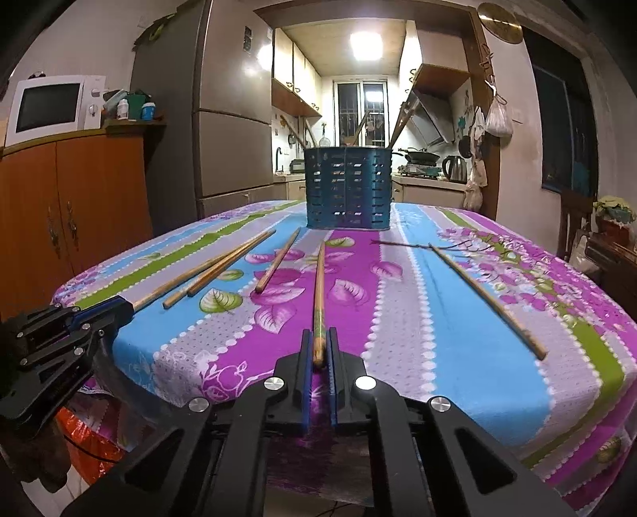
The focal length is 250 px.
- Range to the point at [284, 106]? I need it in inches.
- 95.1 in
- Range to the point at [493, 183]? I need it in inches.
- 42.7 in
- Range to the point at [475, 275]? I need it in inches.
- 8.6 in
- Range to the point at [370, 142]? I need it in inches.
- 124.6 in
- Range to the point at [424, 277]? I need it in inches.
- 8.7 in
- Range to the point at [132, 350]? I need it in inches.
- 5.0 in
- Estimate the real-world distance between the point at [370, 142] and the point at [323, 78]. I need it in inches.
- 48.1 in
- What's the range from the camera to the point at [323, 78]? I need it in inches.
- 109.1 in
